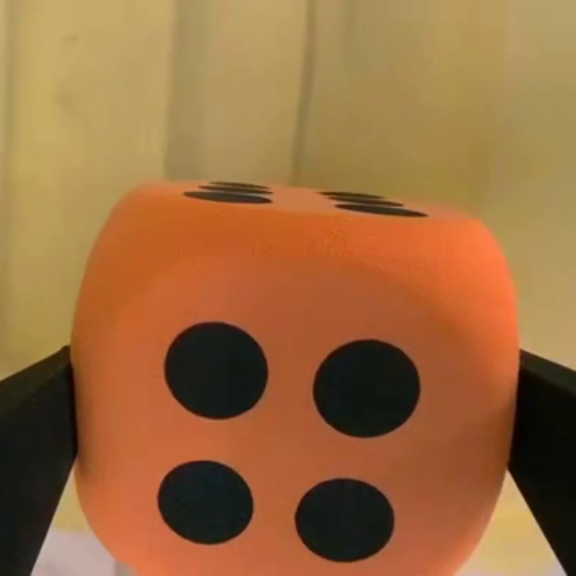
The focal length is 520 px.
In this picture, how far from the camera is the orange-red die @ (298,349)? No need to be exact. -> around 84mm
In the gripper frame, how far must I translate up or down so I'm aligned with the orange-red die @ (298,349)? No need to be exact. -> up 17mm
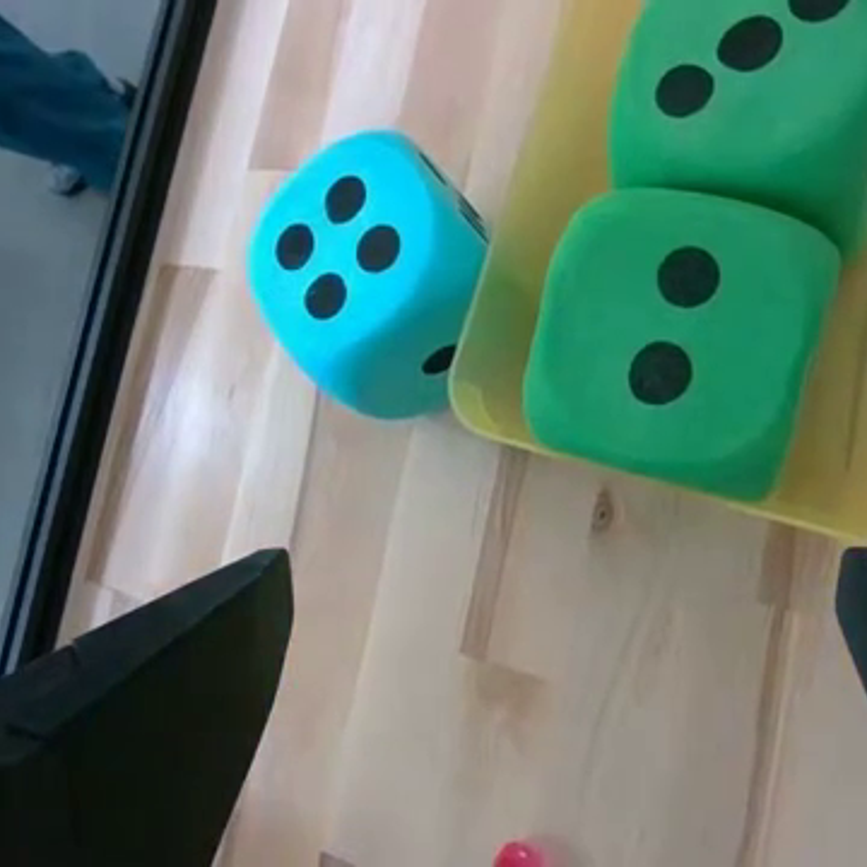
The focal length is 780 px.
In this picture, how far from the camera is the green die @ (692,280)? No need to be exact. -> around 212mm
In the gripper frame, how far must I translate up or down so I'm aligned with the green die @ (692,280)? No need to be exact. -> up 24mm
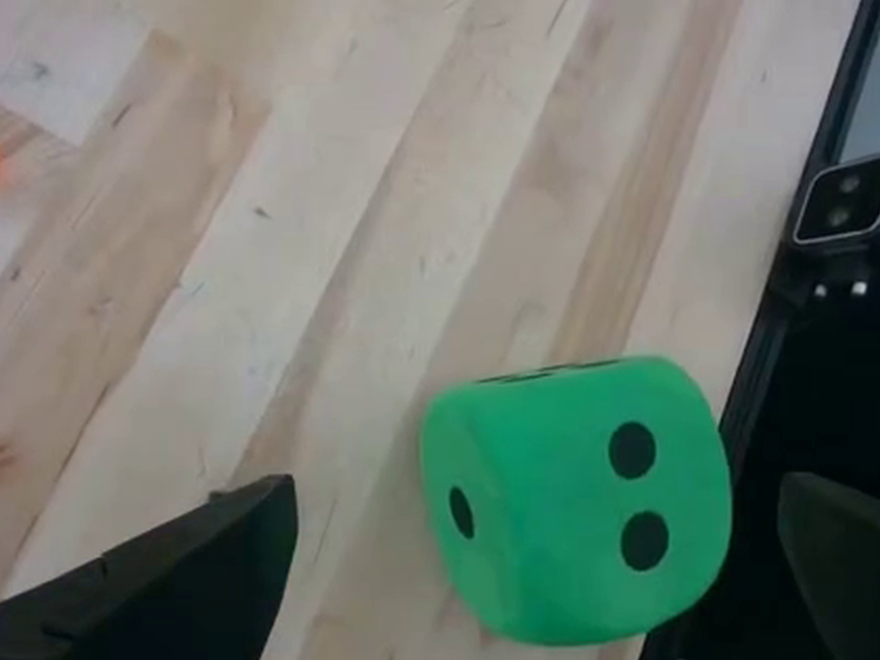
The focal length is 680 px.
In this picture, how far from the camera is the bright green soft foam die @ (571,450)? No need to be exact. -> around 192mm
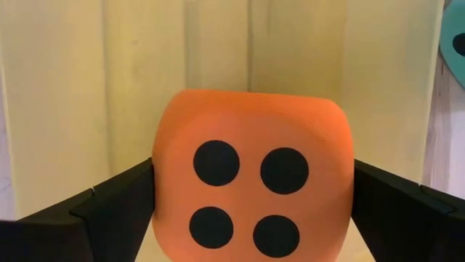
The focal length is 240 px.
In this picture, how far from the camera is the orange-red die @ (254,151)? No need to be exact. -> around 86mm
